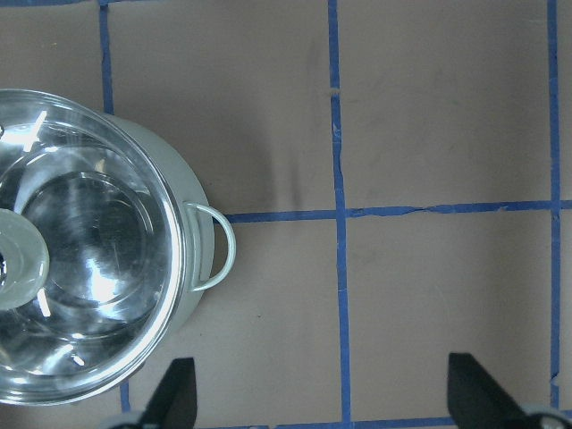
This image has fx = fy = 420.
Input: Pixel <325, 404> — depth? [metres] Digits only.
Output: 0.459
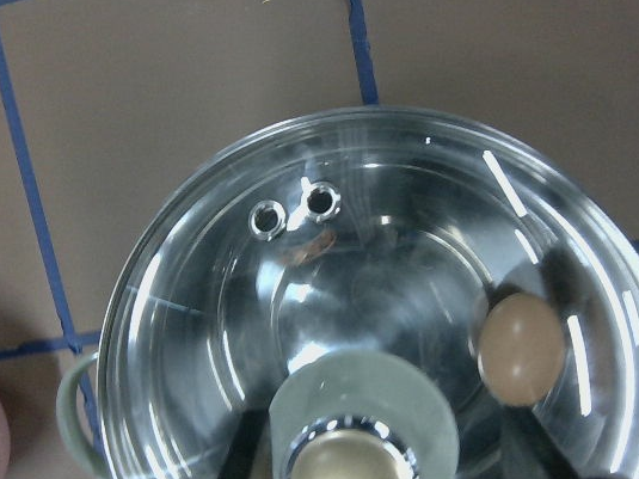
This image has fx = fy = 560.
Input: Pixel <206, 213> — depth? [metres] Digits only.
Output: 0.243
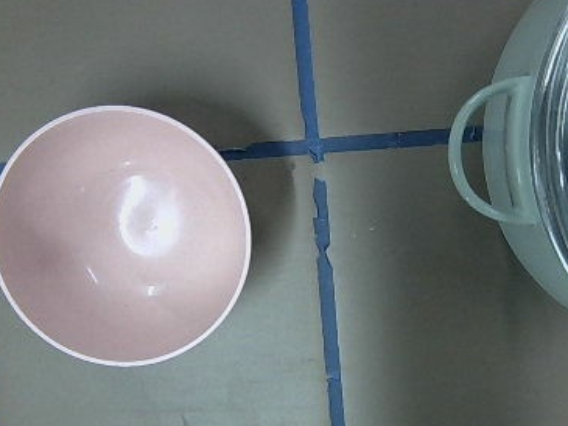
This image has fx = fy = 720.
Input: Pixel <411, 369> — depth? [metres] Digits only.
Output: 0.473
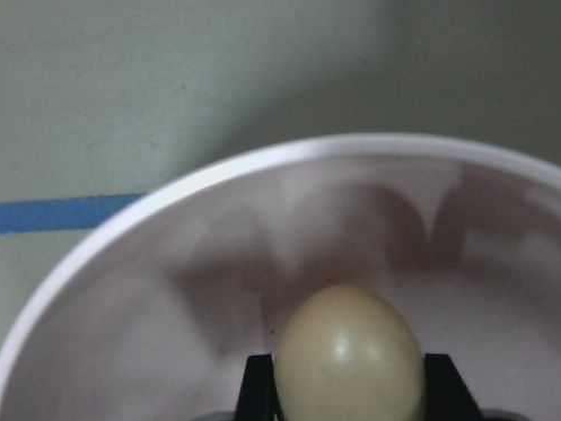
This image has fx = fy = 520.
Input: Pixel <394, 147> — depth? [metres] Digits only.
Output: 0.081
